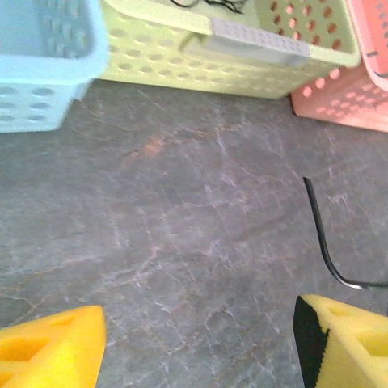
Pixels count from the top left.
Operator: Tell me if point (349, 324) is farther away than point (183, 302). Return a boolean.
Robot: False
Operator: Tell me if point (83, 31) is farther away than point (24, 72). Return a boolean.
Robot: True
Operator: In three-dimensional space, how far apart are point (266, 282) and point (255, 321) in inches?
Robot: 1.2 inches
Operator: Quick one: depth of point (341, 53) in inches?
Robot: 9.0 inches
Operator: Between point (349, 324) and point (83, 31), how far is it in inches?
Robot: 5.7 inches
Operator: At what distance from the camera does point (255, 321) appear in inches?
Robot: 9.3 inches
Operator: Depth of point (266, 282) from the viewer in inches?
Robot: 9.9 inches
